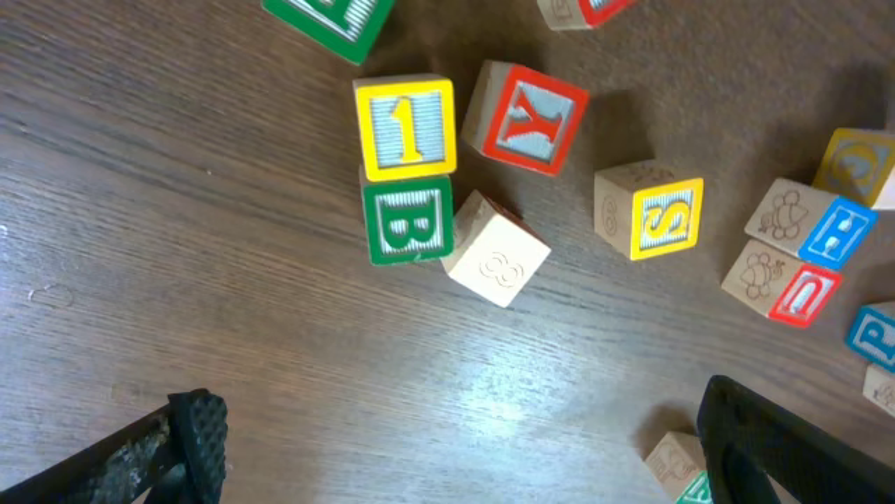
gripper lateral delta to the pale yellow-edged cube located at <498, 256>:
20 millimetres right
gripper lateral delta to the green cube located at <409, 205>:
13 millimetres left
gripper advance to level with the pale yellow-edged cube located at <498, 256>:
82 millimetres
